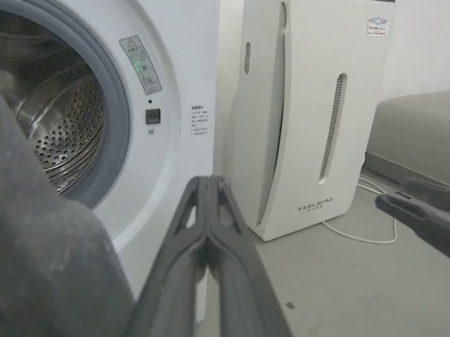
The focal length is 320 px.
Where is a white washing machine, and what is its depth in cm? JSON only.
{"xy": [95, 4], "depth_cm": 38.3}
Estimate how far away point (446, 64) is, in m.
1.52
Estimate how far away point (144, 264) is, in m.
0.54
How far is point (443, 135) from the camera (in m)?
1.07
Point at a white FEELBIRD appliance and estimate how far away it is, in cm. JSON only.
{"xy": [317, 6], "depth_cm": 72.3}
